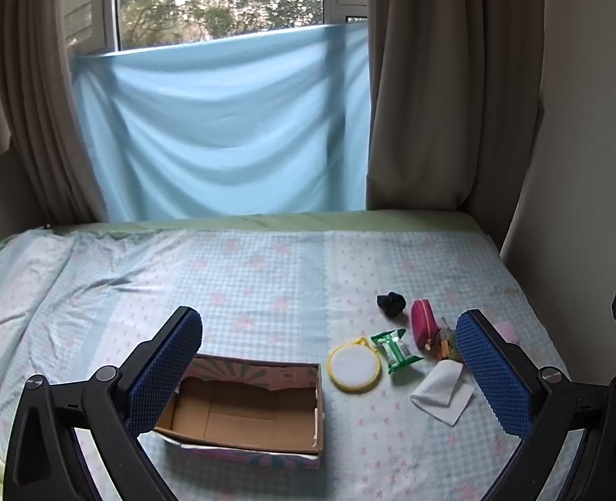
> In terms of distance to the camera, which is greater: pixel (116,118) or pixel (178,2)?
Pixel (116,118)
> Please tell me whether pixel (251,92) or pixel (133,309) is farther from the camera.
Pixel (251,92)
> Not the pixel distance, the real one: how far is pixel (415,382) from pixel (116,118)? (in centimetres)
137.6 centimeters
> I'd like the distance from the camera to pixel (474,160). (in centimetres)
86.0 centimeters
